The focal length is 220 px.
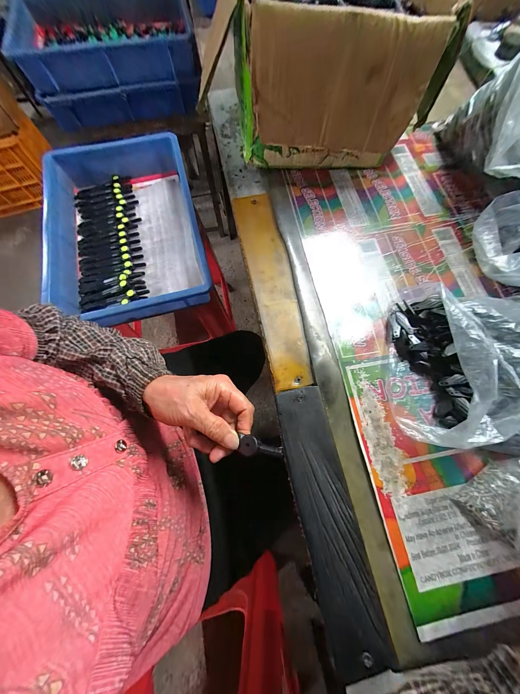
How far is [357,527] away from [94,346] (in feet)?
1.147

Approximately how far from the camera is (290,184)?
350 mm

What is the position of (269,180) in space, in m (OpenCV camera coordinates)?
(0.015, -0.264, 0.355)

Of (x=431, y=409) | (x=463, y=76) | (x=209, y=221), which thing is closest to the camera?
(x=431, y=409)

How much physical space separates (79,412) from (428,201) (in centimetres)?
52.8

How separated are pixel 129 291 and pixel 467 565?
1.954ft

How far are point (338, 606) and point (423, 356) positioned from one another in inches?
9.77

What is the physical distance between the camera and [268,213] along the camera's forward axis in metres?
0.331

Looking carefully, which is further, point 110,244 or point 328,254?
point 110,244

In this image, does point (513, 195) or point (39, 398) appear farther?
point (513, 195)

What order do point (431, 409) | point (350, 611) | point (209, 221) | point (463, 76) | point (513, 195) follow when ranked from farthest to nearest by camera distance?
point (209, 221), point (463, 76), point (513, 195), point (431, 409), point (350, 611)

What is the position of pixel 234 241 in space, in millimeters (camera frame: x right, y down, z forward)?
(-129, -532, 1131)

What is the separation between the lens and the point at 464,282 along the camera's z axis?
29.6cm

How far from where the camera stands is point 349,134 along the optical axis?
1.013 feet

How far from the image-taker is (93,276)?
0.480 m

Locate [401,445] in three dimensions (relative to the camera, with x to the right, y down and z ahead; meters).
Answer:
(0.148, 0.103, 0.234)

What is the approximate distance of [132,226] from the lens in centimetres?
53.5

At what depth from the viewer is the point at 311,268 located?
0.298 meters

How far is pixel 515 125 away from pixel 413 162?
18.4 centimetres

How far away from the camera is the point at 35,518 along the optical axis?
16.1 cm

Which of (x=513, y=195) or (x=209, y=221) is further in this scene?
(x=209, y=221)

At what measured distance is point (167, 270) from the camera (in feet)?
1.596

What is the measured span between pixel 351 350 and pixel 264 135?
33.6 centimetres
